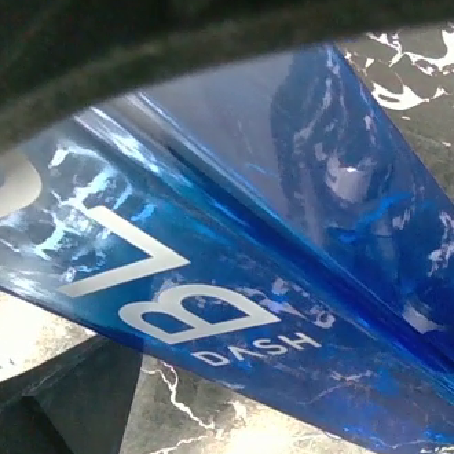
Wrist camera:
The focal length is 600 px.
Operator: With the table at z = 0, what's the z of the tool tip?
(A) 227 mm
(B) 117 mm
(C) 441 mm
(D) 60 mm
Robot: B
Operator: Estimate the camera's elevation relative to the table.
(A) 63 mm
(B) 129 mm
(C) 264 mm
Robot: C
